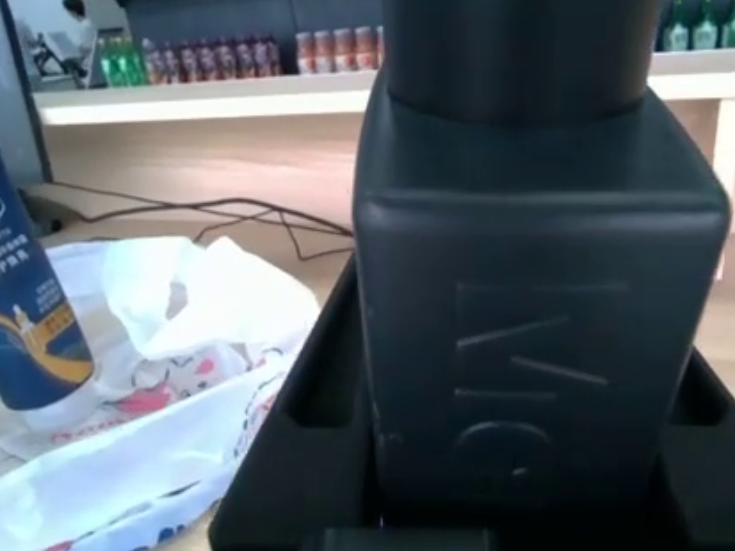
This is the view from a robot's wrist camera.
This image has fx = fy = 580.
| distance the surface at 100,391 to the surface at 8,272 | 100 millimetres |
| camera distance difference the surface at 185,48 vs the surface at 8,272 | 1527 millimetres |
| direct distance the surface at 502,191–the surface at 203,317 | 356 millimetres |
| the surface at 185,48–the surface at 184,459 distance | 1855 millimetres |
